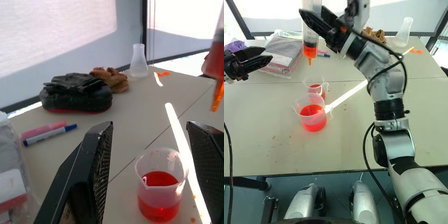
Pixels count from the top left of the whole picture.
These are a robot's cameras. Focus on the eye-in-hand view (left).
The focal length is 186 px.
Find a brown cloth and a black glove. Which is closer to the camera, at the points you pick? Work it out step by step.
Brown cloth: at (110, 77), depth ~ 64.1 cm
Black glove: at (74, 91), depth ~ 51.1 cm
Compare the depths: 51.1 < 64.1
Answer: black glove
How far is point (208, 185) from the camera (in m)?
0.077
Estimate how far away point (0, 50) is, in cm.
65.1
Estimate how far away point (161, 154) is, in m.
0.290
